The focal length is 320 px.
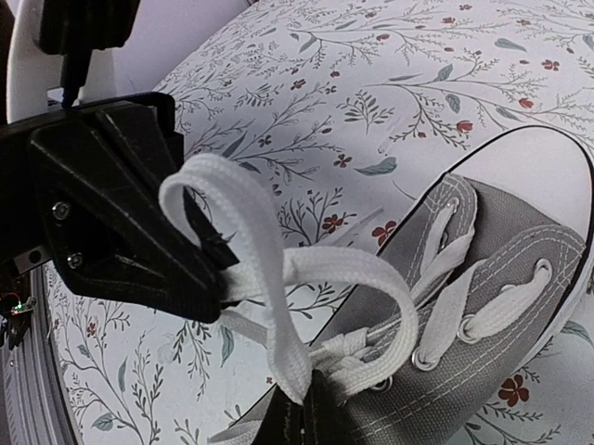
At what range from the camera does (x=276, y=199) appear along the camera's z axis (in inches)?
8.74

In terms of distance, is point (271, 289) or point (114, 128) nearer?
point (271, 289)

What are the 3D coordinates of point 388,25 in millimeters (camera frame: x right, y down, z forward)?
(100, -217, 296)

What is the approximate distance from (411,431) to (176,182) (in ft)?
0.314

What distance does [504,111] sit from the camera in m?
0.175

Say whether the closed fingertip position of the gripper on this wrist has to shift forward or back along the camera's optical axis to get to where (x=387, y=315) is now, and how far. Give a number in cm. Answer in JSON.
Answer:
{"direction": "forward", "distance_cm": 2.0}

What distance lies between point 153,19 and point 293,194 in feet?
1.972

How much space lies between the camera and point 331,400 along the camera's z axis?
73mm

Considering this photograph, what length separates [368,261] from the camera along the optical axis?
0.231 ft

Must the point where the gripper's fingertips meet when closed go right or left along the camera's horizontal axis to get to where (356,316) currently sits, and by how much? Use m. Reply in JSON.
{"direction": "right", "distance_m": 0.022}

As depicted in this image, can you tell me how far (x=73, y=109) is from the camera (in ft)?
0.310

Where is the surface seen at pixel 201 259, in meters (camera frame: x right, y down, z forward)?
(-0.023, 0.009, 0.074)

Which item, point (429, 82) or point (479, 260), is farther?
point (429, 82)

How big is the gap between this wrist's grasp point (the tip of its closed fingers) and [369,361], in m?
0.023

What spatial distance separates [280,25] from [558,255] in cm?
47.8

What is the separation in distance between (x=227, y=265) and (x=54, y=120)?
80 mm

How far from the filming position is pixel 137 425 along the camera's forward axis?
0.550 ft

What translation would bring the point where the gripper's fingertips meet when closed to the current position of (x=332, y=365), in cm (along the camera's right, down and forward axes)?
(0.9, -0.7, -0.2)

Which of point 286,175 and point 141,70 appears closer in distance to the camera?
point 286,175

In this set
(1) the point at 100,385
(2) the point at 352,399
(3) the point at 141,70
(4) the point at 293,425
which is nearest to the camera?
(4) the point at 293,425

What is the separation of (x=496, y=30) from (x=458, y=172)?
21.6cm

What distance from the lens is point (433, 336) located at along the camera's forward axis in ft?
0.273

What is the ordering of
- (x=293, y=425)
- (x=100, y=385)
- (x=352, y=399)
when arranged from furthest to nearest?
(x=100, y=385) > (x=352, y=399) > (x=293, y=425)

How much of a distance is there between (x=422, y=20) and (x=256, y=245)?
33.5 centimetres

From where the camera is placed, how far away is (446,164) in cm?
17.6

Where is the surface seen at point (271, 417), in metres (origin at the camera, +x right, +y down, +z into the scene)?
(-0.006, 0.047, 0.065)

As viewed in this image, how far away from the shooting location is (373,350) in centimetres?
9.0
